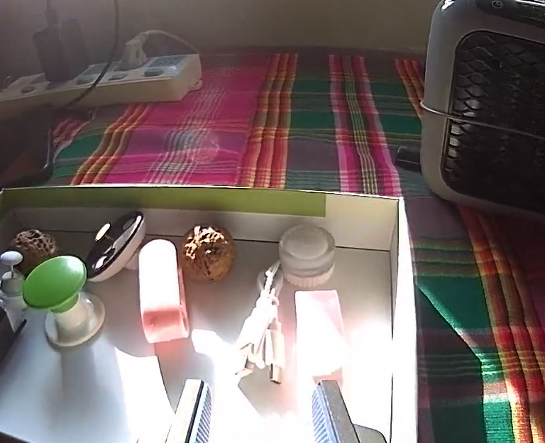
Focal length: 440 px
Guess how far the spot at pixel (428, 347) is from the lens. Roughly 7.2 in from the viewpoint.
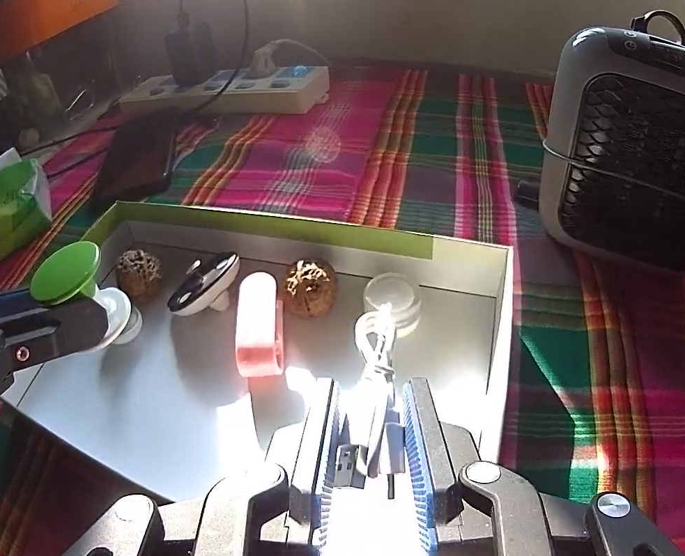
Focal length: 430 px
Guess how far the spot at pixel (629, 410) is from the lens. Roughly 6.3 in from the viewpoint.
